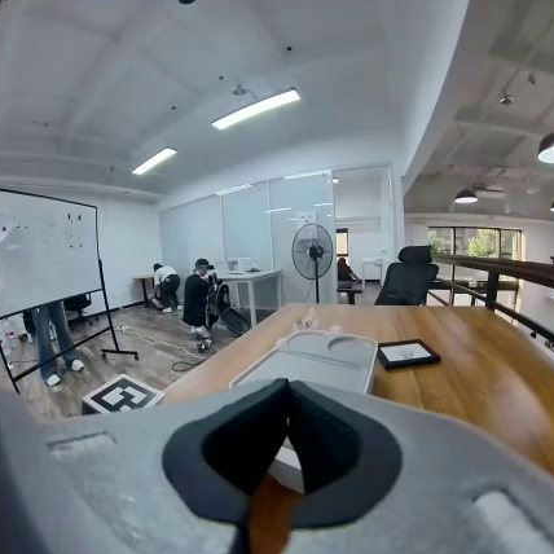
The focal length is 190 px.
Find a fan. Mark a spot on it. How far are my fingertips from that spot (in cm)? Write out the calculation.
Where the fingertips would meet: pixel (272, 376), depth ≈ 10.7 cm
Fan: pixel (311, 243), depth ≈ 280.2 cm
Ahead = object depth - fingertip depth = 280.2 - 10.7 = 269.5 cm
Right of the fingertips ≈ 40.3 cm
Down from the fingertips ≈ -64.9 cm
Distance = sqrt(ahead^2 + right^2 + down^2) = sqrt(269.5^2 + 40.3^2 + (-64.9)^2) = 280.1 cm
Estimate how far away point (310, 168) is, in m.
2.771
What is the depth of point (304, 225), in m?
2.837
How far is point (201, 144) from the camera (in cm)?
294.2
